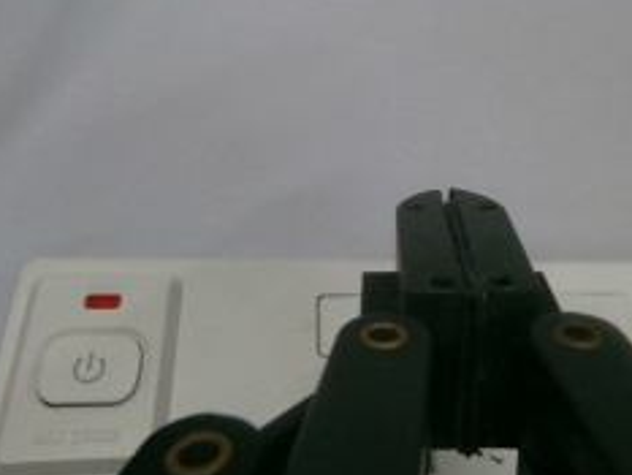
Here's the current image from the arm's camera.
Question: Point to the power button, then give the depth in cm.
Answer: (88, 367), 12 centimeters

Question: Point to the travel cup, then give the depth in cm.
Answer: No travel cup in view, so I can't say.

Question: Give the pixel coordinates of the small red light.
Answer: (101, 299)

